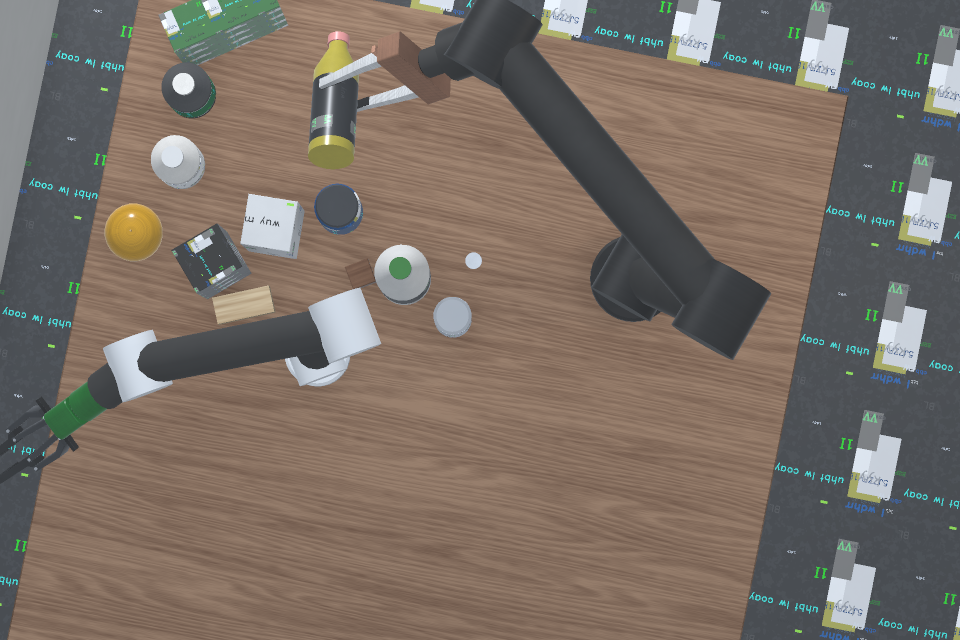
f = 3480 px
<question>Please give distance of the spot at (441, 327) from the bottle near (333, 109).</question>
<answer>0.35 m</answer>
<question>Please give distance of the block near (243, 305) from the spot at (737, 192).</question>
<answer>0.73 m</answer>
<question>Please give distance of the spot at (331, 501) from the spot at (476, 117).</question>
<answer>0.59 m</answer>
